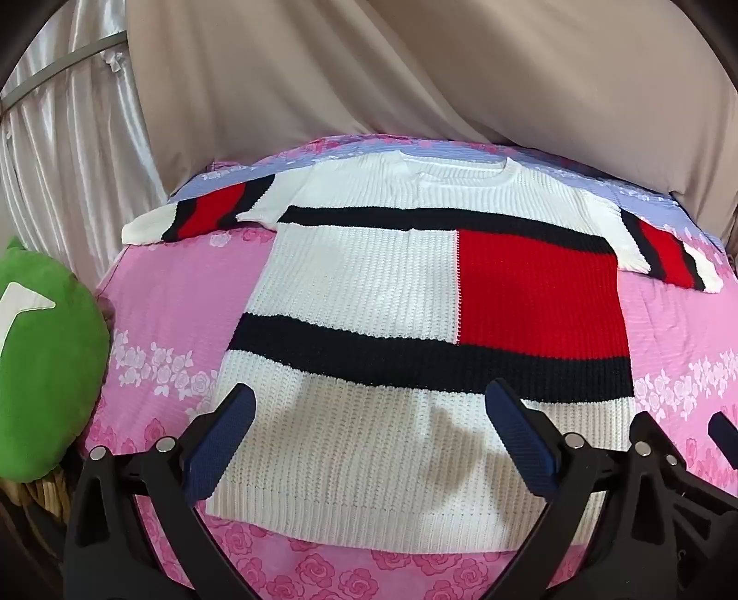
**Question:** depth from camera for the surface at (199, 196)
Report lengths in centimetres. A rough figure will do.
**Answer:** 47

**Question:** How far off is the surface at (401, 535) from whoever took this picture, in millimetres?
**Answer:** 149

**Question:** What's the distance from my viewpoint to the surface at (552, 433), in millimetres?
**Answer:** 66

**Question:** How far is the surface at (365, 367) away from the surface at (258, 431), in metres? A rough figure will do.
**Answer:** 0.11

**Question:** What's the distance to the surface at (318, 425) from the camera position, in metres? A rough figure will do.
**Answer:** 0.21

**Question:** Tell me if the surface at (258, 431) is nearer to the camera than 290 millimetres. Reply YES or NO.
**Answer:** YES

